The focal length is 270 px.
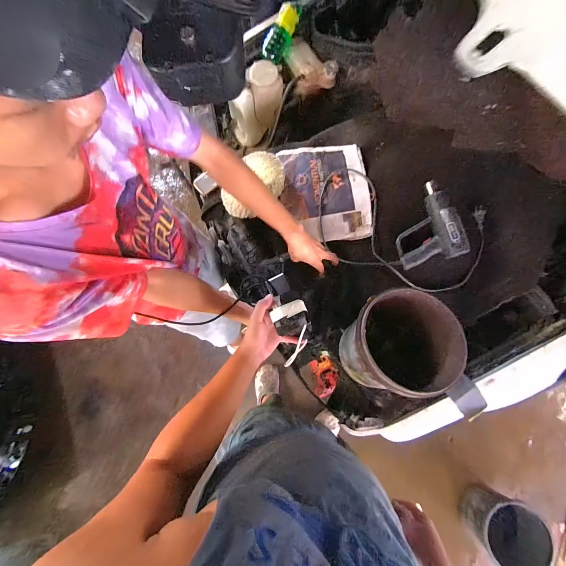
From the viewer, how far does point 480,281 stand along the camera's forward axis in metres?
0.805

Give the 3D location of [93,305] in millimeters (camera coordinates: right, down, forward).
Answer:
(-269, 32, 377)

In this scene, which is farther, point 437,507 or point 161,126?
point 437,507

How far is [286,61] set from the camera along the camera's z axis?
3.448ft

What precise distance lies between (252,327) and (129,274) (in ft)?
0.787

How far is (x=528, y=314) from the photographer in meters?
0.750

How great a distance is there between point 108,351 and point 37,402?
1.165 feet

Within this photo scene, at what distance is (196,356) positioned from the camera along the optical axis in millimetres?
1499

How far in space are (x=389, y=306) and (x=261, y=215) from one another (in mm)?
387

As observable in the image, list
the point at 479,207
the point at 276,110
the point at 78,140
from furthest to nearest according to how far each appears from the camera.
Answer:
the point at 276,110 > the point at 479,207 > the point at 78,140

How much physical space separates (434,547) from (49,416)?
1.673 meters

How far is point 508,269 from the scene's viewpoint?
0.742 metres

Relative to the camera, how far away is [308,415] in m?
1.365

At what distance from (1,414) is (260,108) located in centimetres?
174.1

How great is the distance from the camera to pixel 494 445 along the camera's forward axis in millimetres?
1357

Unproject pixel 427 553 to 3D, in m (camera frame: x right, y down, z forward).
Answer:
(0.260, 0.488, 0.487)

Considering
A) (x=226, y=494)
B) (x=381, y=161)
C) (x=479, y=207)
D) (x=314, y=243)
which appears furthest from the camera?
(x=381, y=161)

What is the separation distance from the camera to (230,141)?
1319 mm

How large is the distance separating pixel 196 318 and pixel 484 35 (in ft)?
2.662

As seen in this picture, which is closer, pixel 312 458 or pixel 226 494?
pixel 226 494

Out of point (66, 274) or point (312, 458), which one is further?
point (312, 458)

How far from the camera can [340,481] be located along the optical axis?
1.181ft

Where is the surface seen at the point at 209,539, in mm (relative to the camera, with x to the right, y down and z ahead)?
(-60, 210, 218)
